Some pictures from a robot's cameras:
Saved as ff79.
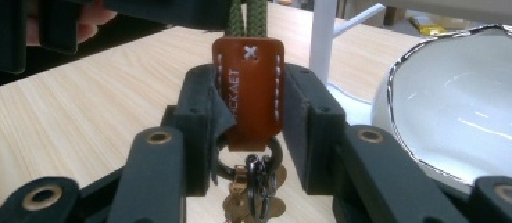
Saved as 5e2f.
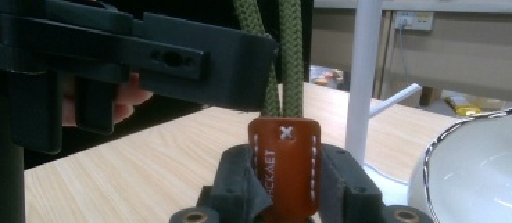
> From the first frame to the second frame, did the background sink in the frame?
yes
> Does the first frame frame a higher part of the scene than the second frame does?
no
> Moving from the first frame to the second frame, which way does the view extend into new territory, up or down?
up
